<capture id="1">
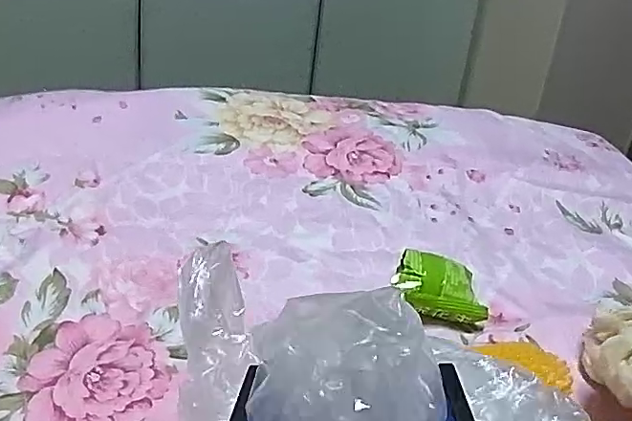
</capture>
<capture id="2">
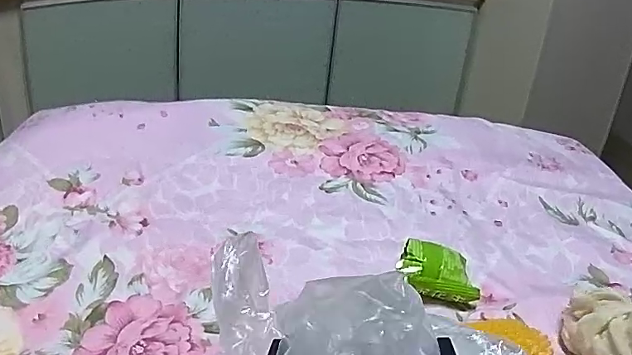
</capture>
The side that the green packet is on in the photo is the right.
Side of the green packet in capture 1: right.
